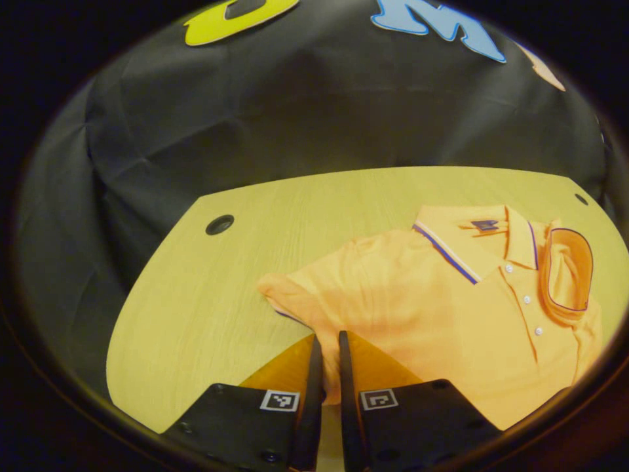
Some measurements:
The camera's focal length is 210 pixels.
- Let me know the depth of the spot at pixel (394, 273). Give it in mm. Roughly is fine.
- 188 mm
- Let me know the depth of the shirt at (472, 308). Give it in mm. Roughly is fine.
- 137 mm
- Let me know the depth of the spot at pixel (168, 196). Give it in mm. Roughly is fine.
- 457 mm
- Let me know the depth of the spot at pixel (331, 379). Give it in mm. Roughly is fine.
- 88 mm
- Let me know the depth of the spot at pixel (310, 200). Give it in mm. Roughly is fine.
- 341 mm
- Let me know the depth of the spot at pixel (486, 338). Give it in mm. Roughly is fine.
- 109 mm
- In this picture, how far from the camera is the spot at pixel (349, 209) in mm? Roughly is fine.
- 304 mm
